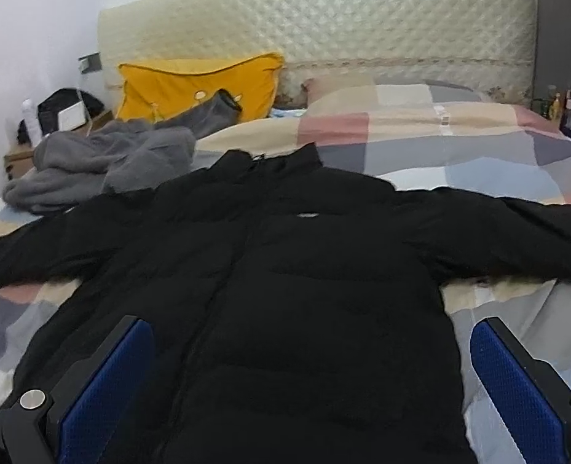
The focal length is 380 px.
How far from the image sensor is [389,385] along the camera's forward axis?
1.179 ft

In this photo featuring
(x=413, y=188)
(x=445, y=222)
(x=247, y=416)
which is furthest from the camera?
(x=413, y=188)

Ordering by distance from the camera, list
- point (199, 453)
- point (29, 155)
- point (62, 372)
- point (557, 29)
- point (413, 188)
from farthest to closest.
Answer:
point (29, 155)
point (557, 29)
point (413, 188)
point (62, 372)
point (199, 453)

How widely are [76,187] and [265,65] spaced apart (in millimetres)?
722

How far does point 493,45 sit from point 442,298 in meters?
1.118

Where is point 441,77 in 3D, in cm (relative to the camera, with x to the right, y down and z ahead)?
(55.5, -55.4, 119.4)

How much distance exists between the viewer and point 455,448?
27.9 centimetres

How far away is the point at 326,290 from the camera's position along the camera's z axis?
1.554ft

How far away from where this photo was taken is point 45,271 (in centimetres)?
58.9

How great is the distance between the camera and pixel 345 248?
536mm

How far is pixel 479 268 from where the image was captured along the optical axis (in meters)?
0.480

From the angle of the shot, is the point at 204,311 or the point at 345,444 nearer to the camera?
the point at 345,444

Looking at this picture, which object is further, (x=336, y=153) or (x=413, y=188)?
(x=336, y=153)

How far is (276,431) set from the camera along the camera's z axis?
1.003ft

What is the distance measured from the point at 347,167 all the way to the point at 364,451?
2.117 feet

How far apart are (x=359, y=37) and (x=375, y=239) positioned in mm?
942

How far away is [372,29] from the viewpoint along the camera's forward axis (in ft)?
3.788

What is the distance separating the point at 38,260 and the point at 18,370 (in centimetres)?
27.5

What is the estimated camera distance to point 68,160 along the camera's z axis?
2.945 ft

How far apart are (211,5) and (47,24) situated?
0.942 m

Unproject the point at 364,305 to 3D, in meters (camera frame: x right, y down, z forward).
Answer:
(0.097, 0.092, 0.456)

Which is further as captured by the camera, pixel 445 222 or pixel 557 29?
pixel 557 29

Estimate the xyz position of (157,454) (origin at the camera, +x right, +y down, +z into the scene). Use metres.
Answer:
(-0.115, 0.197, 0.278)
